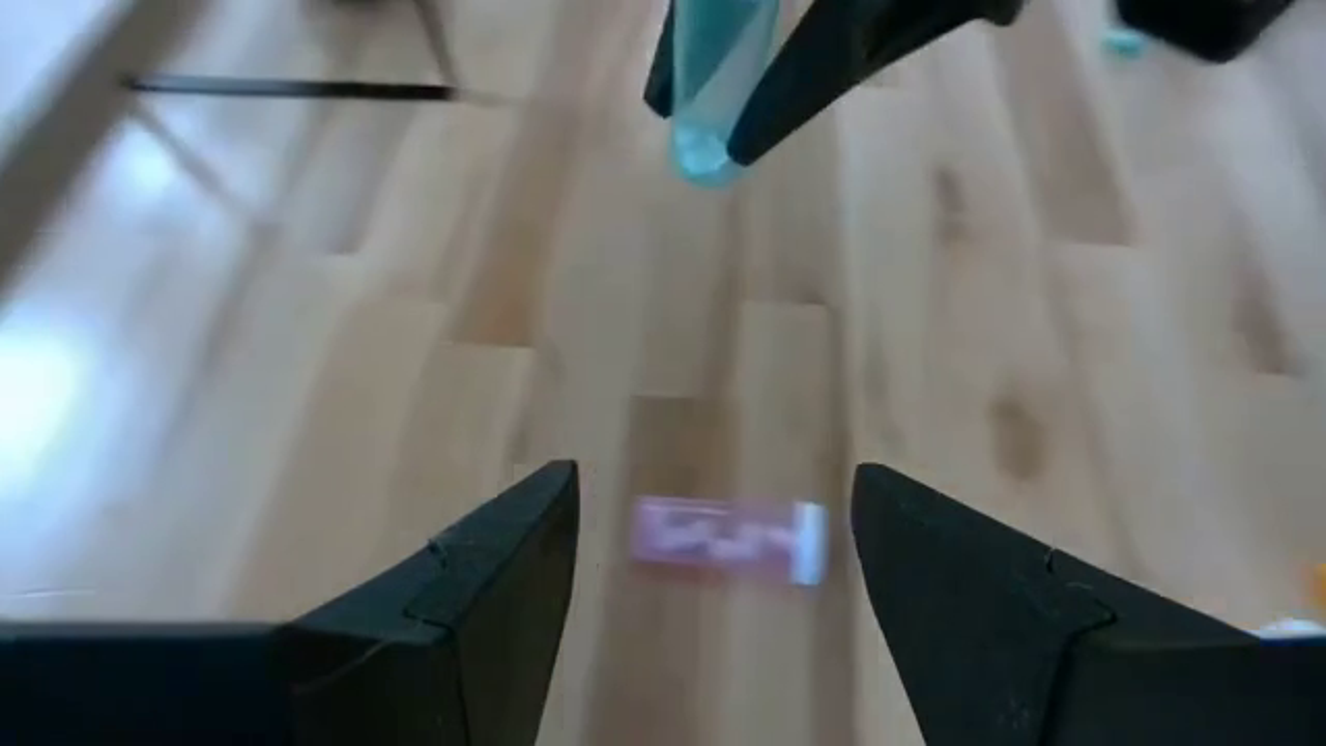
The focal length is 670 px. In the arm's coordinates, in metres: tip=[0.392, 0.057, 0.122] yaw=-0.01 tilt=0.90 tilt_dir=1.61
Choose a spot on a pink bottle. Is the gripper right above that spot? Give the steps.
Pink bottle: pixel (724, 535)
Spot straight below the gripper: (720, 646)
Gap right in the picture ≈ 0.003 m
Gap up in the picture ≈ 0.037 m
Picture right, in the arm's axes = (cos(yaw), sin(yaw)) = (cos(-0.01), sin(-0.01)) = (1.000, -0.010)
Picture up, in the arm's axes = (-sin(yaw), cos(yaw)) = (0.010, 1.000)
Move = gap right * picture right + gap up * picture up = 0.003 * (1.000, -0.010) + 0.037 * (0.010, 1.000) = (0.003, 0.037) m
Target = tip + move = (0.392, 0.057) + (0.003, 0.037) = (0.395, 0.094) m
Length of the move = sqrt(0.003^2 + 0.037^2) = 0.037 m
Lined up (within 0.02 m)? 0.037 >= 0.02, so no
